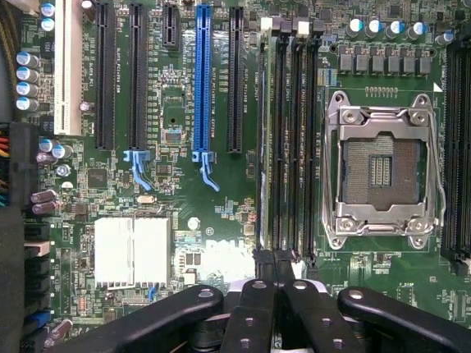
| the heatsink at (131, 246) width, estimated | 0.05 meters |
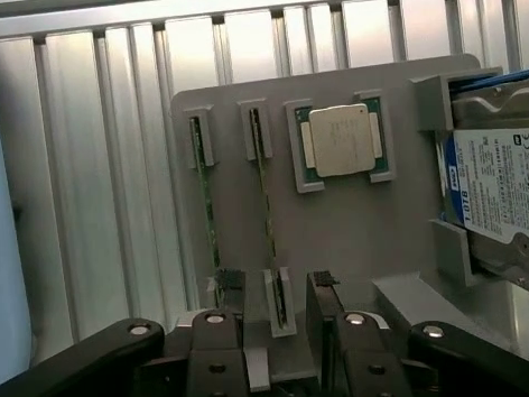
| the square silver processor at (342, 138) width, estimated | 0.04 meters |
